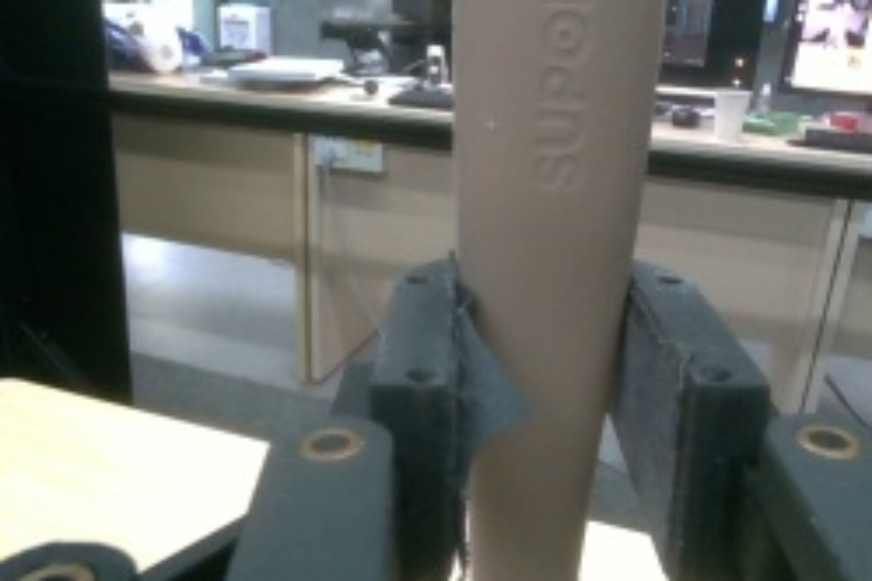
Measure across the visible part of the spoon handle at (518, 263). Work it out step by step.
Physical size ≈ 2.1 cm
Edges: (459, 259), (627, 273)
Size in the image = √((627 - 459)² + (273 - 259)²) = 169 px
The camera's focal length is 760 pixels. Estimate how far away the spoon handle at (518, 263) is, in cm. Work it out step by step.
Distance = focal length × physical size / size in the image = 760 × 2.1 / 169 = 9.4 cm
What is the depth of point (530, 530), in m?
0.12
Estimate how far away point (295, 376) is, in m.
1.93
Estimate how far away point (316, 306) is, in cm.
178.5
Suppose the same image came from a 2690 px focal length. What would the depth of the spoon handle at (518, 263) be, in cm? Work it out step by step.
Distance = focal length × physical size / size in the image = 2690 × 2.1 / 169 = 33.4 cm
